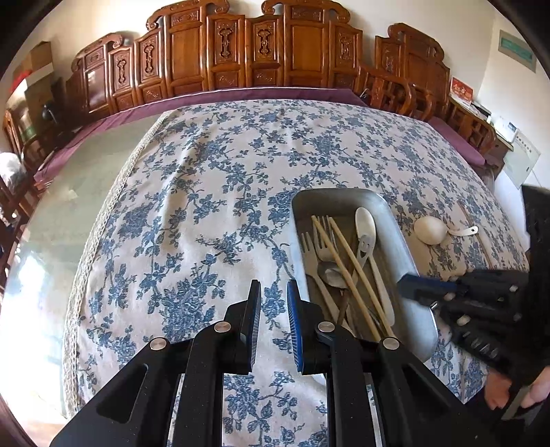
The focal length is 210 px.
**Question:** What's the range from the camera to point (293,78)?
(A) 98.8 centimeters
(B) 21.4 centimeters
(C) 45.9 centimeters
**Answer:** A

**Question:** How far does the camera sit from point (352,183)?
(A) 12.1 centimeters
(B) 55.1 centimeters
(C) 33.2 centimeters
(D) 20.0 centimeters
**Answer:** C

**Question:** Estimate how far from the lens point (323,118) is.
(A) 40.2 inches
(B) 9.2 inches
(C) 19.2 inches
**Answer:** C

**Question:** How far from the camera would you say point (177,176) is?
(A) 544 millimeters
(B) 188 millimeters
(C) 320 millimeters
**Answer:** C

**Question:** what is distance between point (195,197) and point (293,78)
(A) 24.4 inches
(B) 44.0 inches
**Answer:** B

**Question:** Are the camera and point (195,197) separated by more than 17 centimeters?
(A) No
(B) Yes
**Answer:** B

